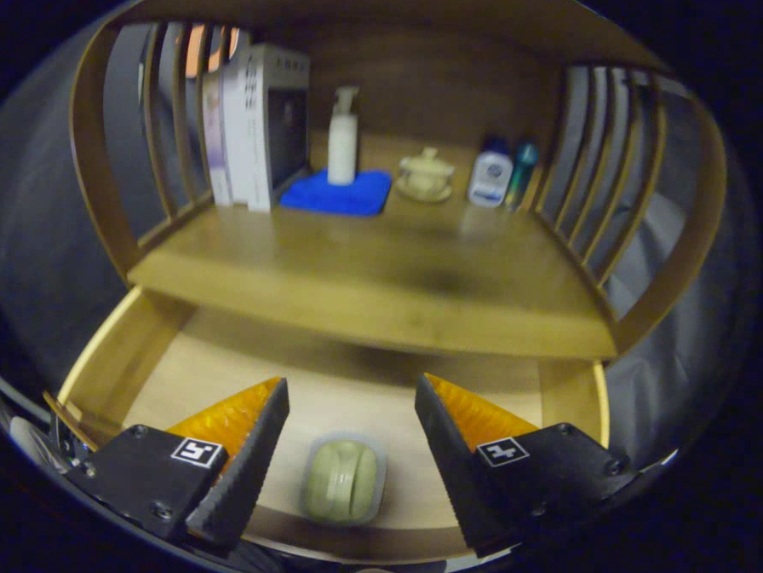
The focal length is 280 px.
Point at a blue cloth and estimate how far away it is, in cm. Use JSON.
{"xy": [312, 195], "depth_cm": 35.8}
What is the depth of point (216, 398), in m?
0.241
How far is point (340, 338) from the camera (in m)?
0.206
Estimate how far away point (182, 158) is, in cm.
27.8
